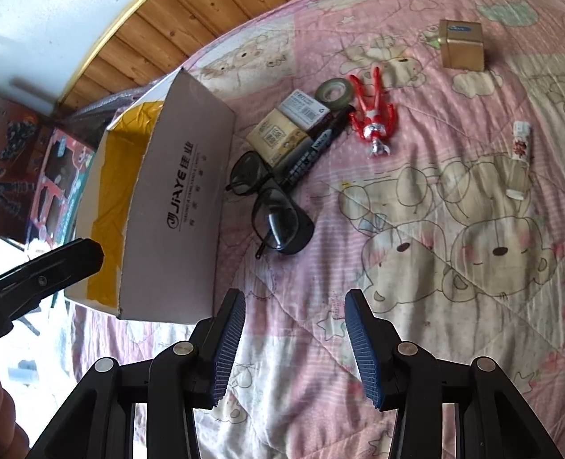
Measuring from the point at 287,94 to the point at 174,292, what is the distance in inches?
11.38

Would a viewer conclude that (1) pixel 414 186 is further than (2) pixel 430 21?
No

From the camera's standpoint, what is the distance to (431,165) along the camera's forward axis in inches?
8.71

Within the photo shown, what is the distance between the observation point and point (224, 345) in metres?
0.088

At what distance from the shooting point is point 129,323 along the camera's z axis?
0.398 meters

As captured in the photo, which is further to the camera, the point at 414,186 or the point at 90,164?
the point at 90,164

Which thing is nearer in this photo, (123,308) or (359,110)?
(123,308)

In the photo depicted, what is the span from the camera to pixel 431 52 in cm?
24.8

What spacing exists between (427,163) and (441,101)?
0.259ft

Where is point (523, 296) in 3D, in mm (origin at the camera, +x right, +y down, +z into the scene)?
(189, 55, 149)

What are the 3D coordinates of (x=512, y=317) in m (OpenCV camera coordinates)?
(0.179, 0.071, 0.151)

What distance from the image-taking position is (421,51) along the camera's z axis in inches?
9.98

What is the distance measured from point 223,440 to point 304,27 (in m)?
0.621

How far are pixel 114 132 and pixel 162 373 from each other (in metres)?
0.492

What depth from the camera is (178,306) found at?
27.5 cm

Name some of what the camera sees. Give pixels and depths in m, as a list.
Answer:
- black marker (318, 146): 0.282 m
- gold box (462, 45): 0.192 m
- tape roll (334, 91): 0.307 m
- small tube (519, 157): 0.171 m
- tan carton (276, 137): 0.299 m
- white cardboard box (182, 206): 0.296 m

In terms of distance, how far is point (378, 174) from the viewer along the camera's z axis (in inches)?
9.87

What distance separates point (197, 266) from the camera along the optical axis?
1.013 ft
